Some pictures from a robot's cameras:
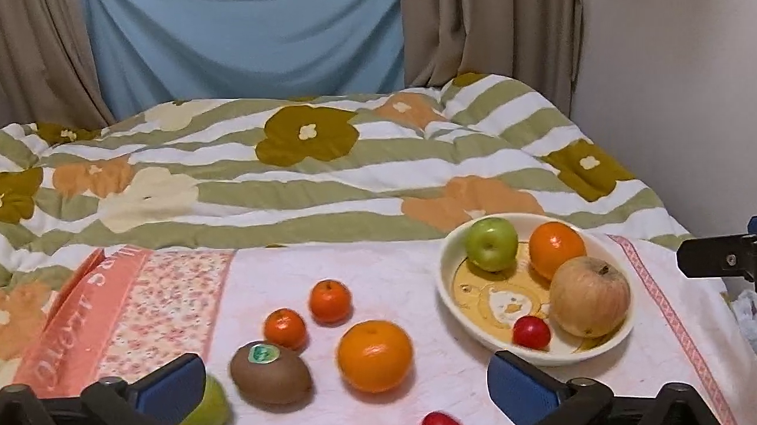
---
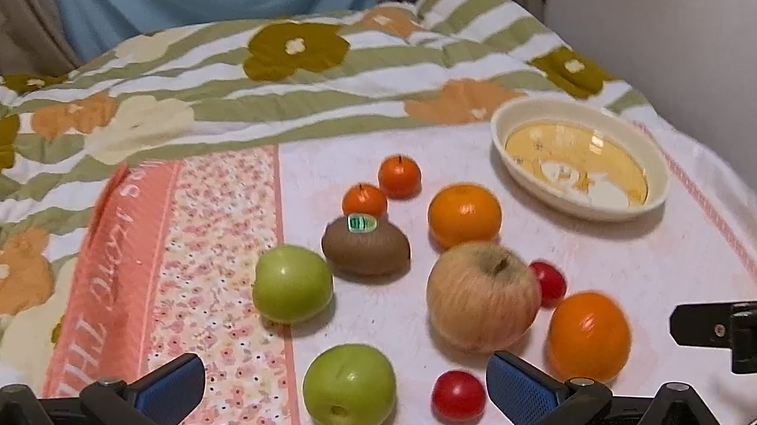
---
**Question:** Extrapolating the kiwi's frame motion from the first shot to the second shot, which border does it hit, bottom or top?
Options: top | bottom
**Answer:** top

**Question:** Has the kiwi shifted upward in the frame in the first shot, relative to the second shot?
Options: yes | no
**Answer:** no

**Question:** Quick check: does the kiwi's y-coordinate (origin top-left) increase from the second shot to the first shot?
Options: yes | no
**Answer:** yes

